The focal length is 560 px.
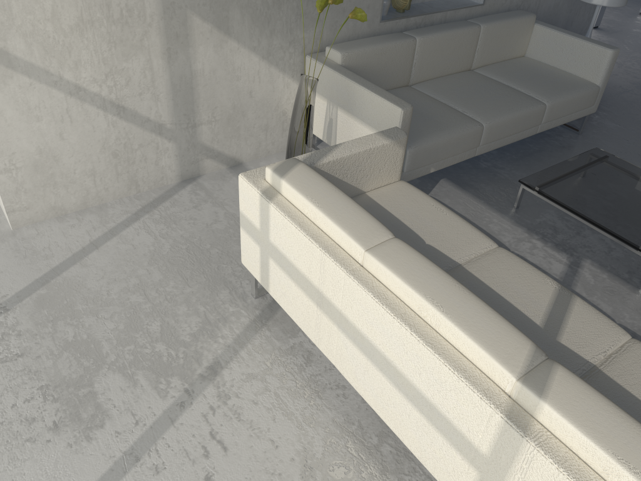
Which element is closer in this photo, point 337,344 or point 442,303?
point 442,303

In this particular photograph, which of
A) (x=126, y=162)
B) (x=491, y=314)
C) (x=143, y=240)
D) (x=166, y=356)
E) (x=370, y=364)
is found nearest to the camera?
(x=491, y=314)

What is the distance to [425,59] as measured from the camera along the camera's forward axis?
337 cm

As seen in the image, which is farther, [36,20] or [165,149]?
[165,149]

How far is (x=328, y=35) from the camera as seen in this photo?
10.3 feet

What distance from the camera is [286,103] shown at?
3.23 m

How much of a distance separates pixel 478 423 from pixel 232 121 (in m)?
2.21

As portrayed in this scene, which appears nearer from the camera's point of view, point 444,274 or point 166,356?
point 444,274

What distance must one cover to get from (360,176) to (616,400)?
125 centimetres

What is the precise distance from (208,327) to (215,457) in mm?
576

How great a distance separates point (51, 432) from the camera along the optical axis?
1.84 m

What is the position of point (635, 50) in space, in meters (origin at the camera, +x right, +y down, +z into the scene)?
(3.06, -1.85, 5.39)

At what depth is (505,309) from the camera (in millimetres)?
1880

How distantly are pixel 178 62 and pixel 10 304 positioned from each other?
1338 millimetres

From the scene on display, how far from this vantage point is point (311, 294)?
1889 mm

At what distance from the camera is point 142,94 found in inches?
106

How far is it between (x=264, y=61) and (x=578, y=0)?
2891mm

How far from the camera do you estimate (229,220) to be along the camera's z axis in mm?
2818

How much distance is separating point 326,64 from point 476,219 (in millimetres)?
1159

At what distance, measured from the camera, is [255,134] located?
3.22 m

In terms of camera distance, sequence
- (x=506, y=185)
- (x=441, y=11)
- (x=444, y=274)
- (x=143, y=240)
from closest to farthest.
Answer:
(x=444, y=274) < (x=143, y=240) < (x=506, y=185) < (x=441, y=11)

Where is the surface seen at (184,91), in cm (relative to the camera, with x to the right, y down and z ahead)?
(-69, -75, 280)

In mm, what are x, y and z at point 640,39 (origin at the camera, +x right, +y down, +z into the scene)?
(3287, -2066, 5698)
